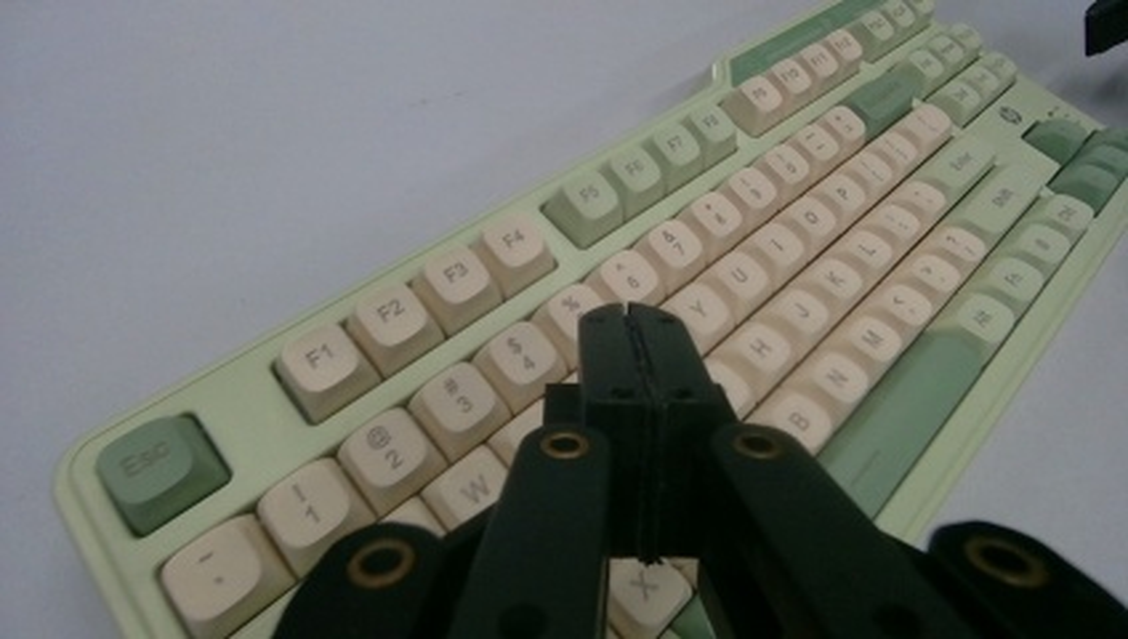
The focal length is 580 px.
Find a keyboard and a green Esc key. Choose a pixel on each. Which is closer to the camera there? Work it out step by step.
Keyboard: pixel (863, 211), depth ≈ 19.4 cm
Green Esc key: pixel (163, 469), depth ≈ 11.4 cm
Comparison: 11.4 < 19.4
Closer: green Esc key
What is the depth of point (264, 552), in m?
0.112
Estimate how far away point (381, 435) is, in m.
0.126
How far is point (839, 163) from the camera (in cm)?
20.3
